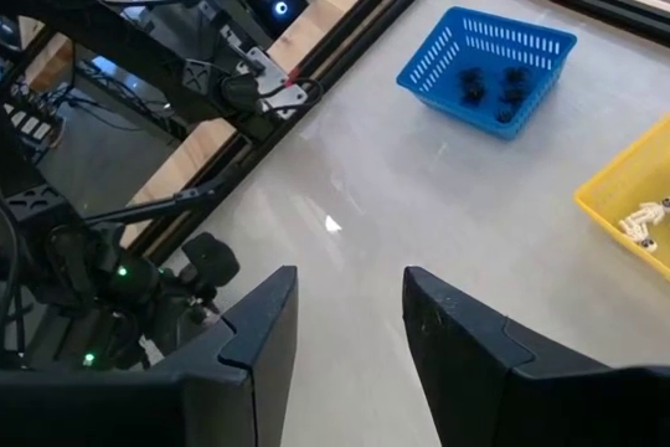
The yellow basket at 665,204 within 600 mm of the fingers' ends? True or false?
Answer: true
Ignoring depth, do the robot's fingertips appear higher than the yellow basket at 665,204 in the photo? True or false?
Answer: false
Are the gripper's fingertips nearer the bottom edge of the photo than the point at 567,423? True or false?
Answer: false
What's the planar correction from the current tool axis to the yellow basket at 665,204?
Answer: right by 282 mm, then down by 49 mm
